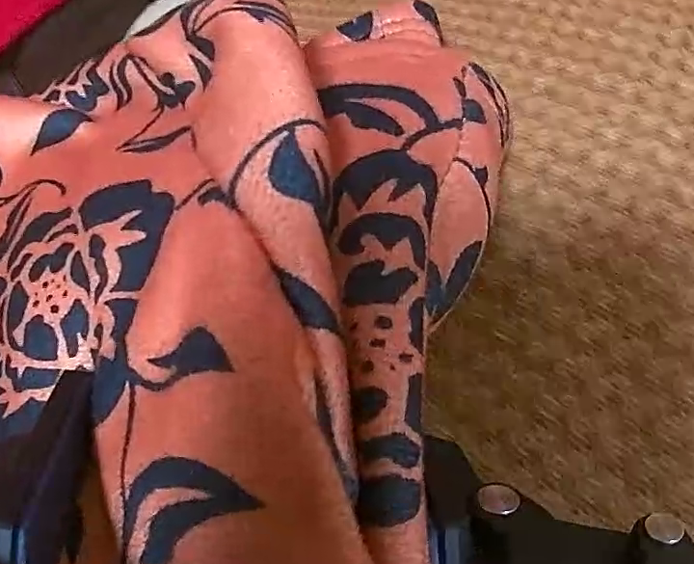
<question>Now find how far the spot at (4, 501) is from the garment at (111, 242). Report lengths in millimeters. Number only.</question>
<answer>56</answer>
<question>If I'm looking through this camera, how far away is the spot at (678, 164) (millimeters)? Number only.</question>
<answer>150</answer>
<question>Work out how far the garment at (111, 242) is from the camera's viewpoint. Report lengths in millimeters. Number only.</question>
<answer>112</answer>
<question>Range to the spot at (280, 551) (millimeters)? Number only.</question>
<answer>79</answer>
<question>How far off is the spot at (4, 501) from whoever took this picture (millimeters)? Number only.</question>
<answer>75</answer>
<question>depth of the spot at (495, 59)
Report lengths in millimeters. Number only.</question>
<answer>200</answer>
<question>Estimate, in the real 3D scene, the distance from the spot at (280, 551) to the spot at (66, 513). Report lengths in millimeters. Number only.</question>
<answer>36</answer>
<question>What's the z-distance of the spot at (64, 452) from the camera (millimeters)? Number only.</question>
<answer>88</answer>
